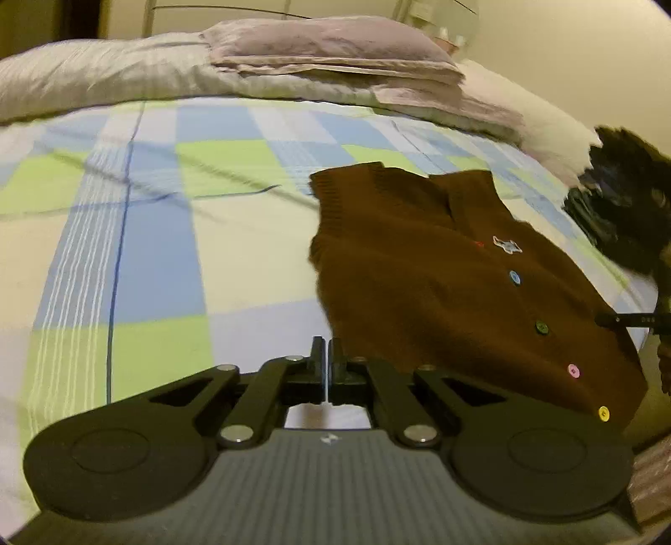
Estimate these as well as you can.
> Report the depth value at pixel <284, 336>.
I'd say 221 millimeters.
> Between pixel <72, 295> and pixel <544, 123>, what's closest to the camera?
Pretty sure it's pixel <72, 295>.
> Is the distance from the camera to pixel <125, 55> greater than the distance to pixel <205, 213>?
Yes
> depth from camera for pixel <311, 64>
Maybe 645 millimeters.
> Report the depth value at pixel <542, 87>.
The camera is 1078 millimeters from pixel <542, 87>.
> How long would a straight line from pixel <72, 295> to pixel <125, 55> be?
Just about 648 millimeters.
